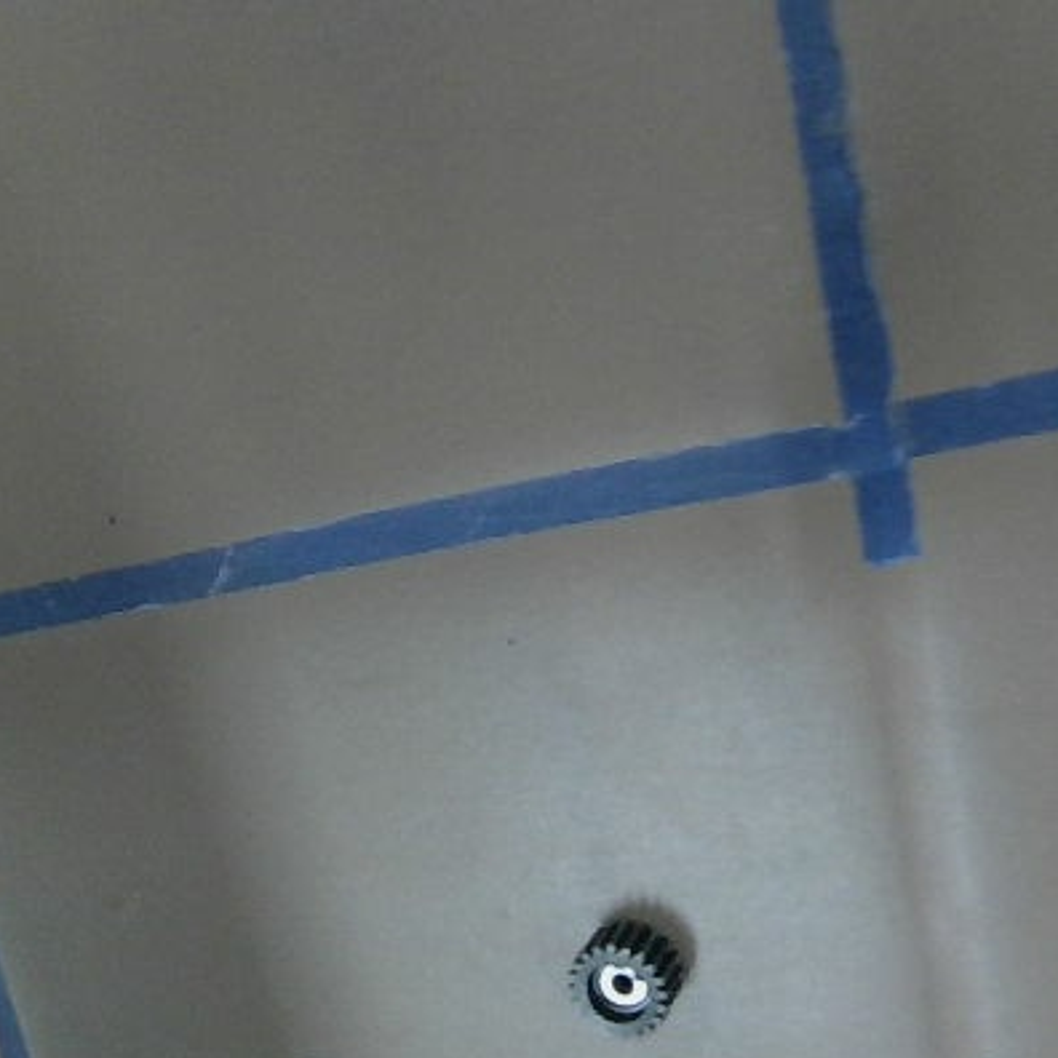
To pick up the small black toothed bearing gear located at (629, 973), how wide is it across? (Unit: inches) 0.8 inches.
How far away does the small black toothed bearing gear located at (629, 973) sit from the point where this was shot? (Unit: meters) 0.254 meters.
